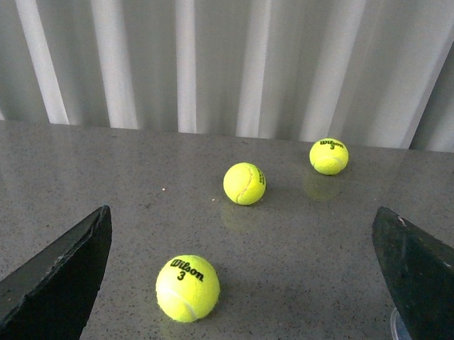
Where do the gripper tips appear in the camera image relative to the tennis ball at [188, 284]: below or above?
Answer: In the camera image, the gripper tips are above the tennis ball at [188, 284].
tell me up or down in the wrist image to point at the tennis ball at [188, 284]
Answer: Down, in the camera frame.
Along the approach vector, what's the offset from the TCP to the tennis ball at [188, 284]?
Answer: Estimated 0.135 meters.
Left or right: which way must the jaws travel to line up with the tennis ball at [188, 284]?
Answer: I'd say left.
